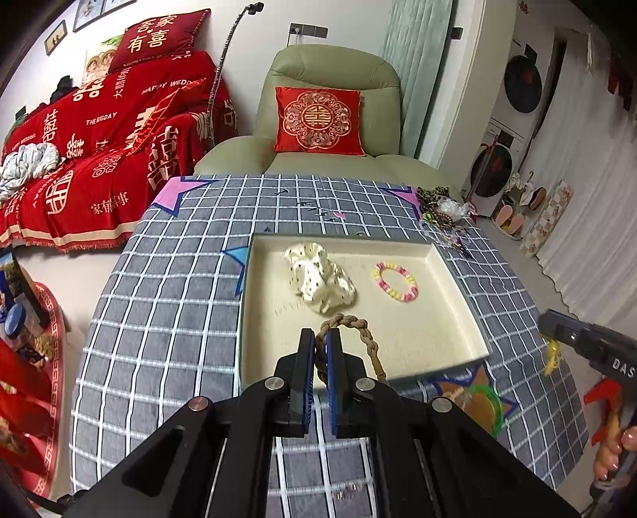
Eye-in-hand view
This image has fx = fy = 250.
the surface at (513, 340) z distance from camera (millimeters):
301
the surface at (447, 169) depth value (millimeters):
1199
the surface at (475, 135) camera depth (millimeters):
1041
the surface at (487, 259)-the surface at (441, 328) closer to camera:
surface at (441, 328)
